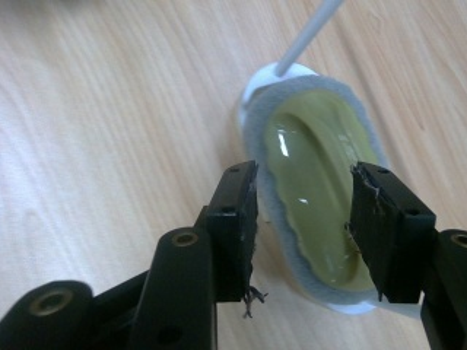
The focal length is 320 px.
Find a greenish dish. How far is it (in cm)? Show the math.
Position in the image: (315, 136)
Opposite edges: (297, 95), (368, 288)
Apparent size = √((368 − 297)² + (288 − 95)²) = 206 px
Real size ≈ 11.3 cm
Distance = focal length × real size ÷ apparent size = 320 × 11.3 ÷ 206 = 17.6 cm
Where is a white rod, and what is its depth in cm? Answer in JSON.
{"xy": [301, 40], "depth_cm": 17.7}
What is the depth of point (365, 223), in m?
0.093
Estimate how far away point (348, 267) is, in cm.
16.8
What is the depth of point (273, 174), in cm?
17.9
